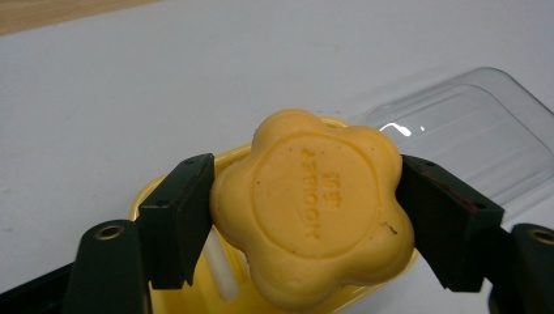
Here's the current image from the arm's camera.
Could you estimate how far the flower-shaped orange soap at (312, 208) is from the camera?
Answer:
2.9 inches
Report the point-to-point distance between point (171, 51) and the flower-shaped orange soap at (312, 208).
Answer:
8.5 inches
Tell me how far into the scene point (305, 128) sits, measured from the camera.
Answer:
3.2 inches
Please report the distance between the lens and point (20, 81).
Answer:
8.5 inches
Which is farther from the spot the photo was taken from, point (96, 168) or point (286, 28)?
Answer:
point (286, 28)
Is point (30, 192) nearer to the camera than point (444, 134), or the other way round?
Answer:
point (30, 192)
